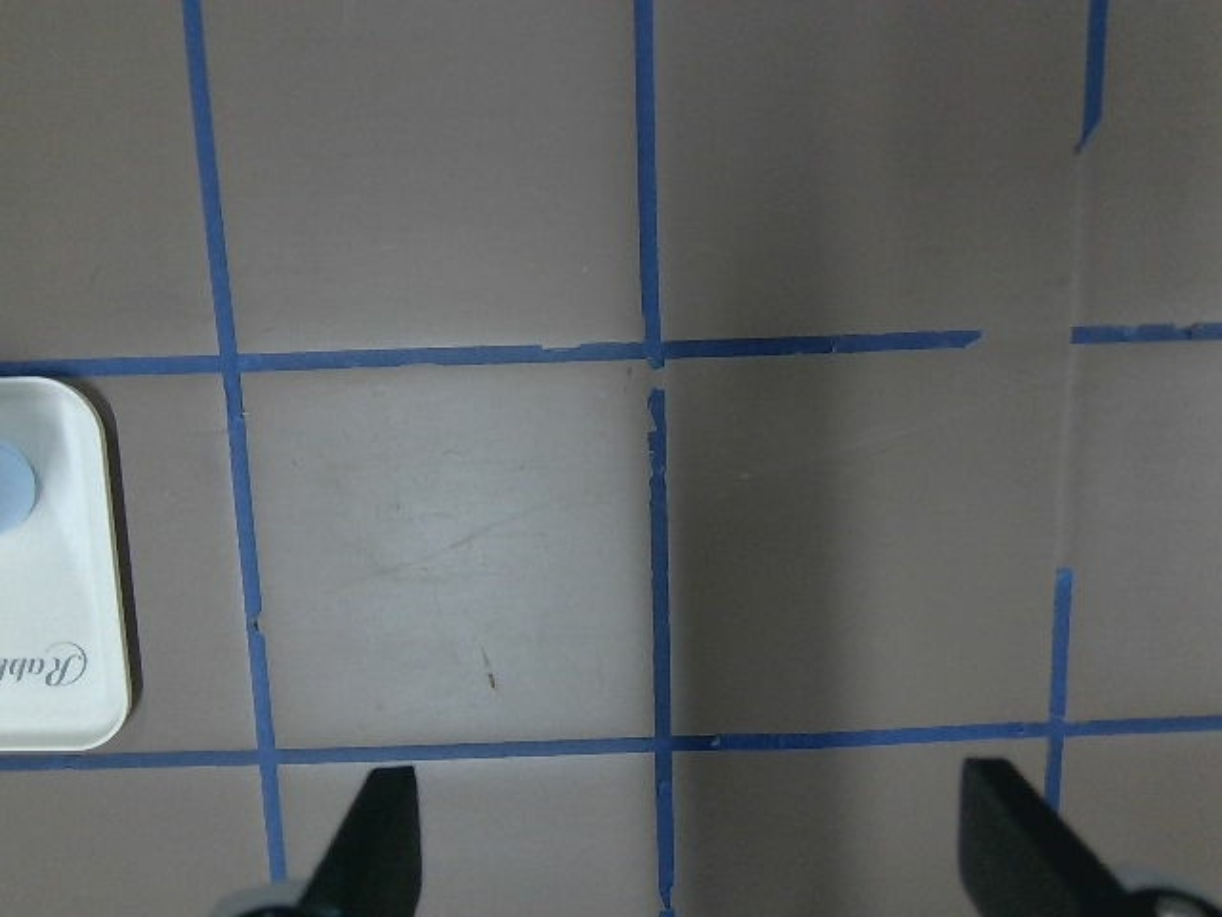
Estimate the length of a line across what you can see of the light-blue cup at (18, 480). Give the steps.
Real size: about 4.2 cm
Edges: (18, 449), (18, 524)
Size in the image = 524 - 449 = 75 px
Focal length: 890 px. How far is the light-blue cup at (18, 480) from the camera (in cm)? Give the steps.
Depth = focal length * real size / size in the image = 890 * 4.2 / 75 = 49.8 cm
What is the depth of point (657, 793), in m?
0.548
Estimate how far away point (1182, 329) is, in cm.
50.4
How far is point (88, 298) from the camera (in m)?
0.494
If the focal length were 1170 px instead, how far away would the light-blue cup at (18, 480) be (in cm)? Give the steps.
Depth = focal length * real size / size in the image = 1170 * 4.2 / 75 = 65.5 cm
